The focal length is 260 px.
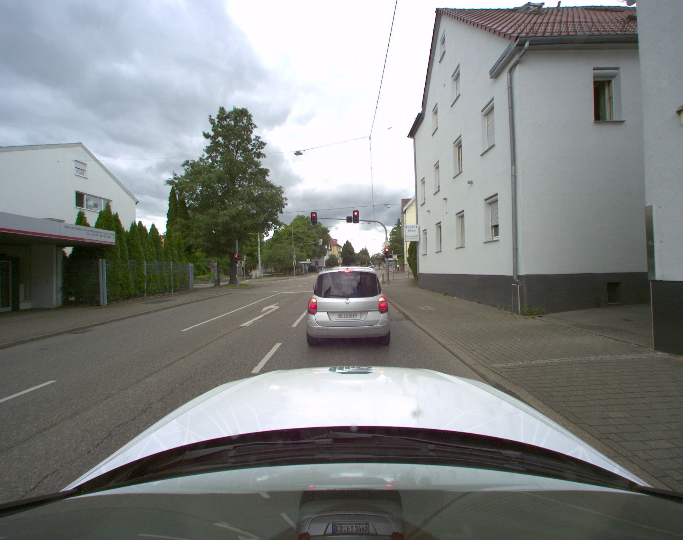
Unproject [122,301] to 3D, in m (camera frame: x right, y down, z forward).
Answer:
(-10.92, 1.54, 13.35)

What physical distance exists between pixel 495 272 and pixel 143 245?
57.2ft

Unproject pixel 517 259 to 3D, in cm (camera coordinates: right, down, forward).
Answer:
(478, -29, 703)

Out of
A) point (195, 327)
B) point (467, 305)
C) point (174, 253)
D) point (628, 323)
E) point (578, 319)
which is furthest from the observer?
point (174, 253)

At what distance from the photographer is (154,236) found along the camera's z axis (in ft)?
53.0

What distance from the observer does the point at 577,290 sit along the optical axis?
6841mm

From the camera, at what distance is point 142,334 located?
6.95m

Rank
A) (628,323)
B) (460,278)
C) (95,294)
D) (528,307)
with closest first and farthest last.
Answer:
(628,323) → (528,307) → (460,278) → (95,294)

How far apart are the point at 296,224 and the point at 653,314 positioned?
64734 mm

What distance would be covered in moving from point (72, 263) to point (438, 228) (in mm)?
17660

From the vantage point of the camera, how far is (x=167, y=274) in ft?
55.4

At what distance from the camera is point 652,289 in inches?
153

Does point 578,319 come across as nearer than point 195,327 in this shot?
Yes

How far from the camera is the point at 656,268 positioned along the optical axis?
151 inches

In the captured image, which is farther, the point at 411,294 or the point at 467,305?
the point at 411,294

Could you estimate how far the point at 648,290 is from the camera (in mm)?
3934

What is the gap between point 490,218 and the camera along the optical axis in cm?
873

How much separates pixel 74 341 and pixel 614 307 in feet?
44.5

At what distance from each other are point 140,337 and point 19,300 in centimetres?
1031

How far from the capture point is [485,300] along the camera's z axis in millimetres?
8811

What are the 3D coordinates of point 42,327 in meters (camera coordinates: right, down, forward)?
(-8.91, 1.70, 8.05)

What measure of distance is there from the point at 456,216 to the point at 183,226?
22639 millimetres

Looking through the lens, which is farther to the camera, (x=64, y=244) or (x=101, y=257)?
(x=101, y=257)
